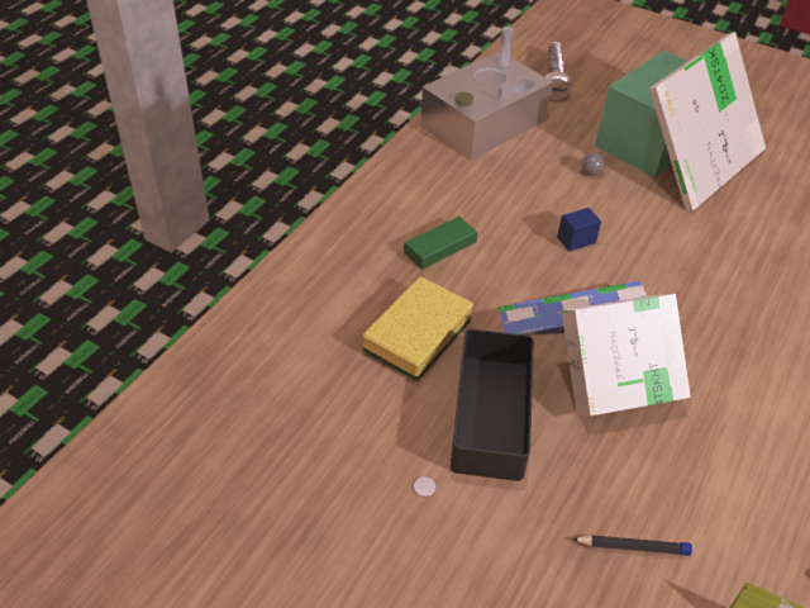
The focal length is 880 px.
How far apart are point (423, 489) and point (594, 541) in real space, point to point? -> About 0.149 m.
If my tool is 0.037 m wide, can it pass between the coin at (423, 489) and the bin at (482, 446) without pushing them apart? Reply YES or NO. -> NO.
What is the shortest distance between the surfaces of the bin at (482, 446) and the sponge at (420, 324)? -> About 0.018 m.
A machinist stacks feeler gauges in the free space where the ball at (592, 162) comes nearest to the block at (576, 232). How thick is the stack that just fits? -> About 0.093 m.
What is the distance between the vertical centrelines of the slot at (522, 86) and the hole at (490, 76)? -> About 0.043 m.
